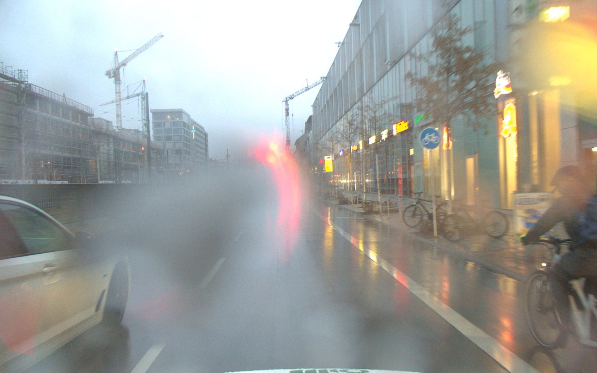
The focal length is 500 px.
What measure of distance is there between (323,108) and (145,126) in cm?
1771

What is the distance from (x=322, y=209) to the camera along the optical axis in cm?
4258

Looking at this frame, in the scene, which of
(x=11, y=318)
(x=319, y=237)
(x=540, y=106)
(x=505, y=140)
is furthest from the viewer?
(x=319, y=237)

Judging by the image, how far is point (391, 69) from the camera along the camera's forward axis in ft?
45.8

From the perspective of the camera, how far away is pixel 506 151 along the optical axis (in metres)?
9.34

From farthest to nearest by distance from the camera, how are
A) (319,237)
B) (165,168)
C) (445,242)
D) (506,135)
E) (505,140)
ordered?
1. (165,168)
2. (319,237)
3. (445,242)
4. (506,135)
5. (505,140)

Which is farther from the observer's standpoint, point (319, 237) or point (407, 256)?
point (319, 237)

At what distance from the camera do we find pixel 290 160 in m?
42.6

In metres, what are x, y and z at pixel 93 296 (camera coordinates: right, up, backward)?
(-1.97, -1.01, -4.72)

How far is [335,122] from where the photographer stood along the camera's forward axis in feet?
139

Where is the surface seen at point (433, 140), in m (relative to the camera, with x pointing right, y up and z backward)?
(3.59, 1.13, -13.89)

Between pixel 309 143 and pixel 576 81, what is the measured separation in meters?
33.8

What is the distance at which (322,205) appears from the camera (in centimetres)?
4258

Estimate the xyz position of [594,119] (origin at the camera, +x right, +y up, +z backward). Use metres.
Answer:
(7.82, 1.63, -13.50)

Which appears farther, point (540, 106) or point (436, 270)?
point (540, 106)

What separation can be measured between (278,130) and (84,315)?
38285 mm

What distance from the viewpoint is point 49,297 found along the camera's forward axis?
3.86 m

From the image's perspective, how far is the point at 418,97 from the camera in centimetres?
1553

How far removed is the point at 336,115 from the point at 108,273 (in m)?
38.1

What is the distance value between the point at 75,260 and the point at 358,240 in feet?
127

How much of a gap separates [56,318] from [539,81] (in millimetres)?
8555

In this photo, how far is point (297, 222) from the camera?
1673 inches

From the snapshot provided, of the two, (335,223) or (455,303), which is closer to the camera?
(455,303)
